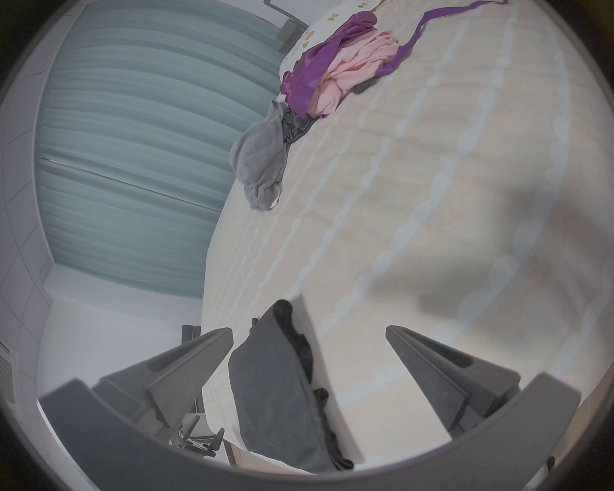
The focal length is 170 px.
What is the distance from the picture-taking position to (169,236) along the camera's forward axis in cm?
155.2

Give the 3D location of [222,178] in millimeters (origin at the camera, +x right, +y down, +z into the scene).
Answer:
(-773, -619, 1393)

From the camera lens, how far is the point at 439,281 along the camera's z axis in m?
0.102

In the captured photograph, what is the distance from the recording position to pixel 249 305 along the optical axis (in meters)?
0.353

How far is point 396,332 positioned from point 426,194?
111 millimetres

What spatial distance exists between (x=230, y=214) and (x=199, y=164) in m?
0.860

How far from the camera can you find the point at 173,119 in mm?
911

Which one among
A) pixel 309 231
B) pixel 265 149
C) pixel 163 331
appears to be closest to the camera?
pixel 309 231

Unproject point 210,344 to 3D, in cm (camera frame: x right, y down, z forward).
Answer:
(-4.5, 4.6, 6.5)

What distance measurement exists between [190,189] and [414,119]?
175.2 cm

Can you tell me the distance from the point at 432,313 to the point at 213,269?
3.421 ft

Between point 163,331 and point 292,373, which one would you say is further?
point 163,331

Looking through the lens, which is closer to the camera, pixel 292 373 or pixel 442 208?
pixel 442 208

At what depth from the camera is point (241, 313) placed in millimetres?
383

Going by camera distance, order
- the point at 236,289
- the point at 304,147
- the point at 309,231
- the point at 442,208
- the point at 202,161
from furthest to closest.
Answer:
the point at 202,161 → the point at 236,289 → the point at 304,147 → the point at 309,231 → the point at 442,208

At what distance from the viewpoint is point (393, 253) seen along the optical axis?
0.447ft

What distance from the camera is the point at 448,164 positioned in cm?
10.7

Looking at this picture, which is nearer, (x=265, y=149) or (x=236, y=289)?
(x=265, y=149)

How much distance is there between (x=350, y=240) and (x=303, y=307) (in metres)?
0.106

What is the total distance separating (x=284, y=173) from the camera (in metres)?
0.376

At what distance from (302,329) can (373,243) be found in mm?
141

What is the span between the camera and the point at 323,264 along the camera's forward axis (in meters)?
0.204

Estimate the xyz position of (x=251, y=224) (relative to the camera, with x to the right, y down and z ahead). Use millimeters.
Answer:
(-157, -59, 467)
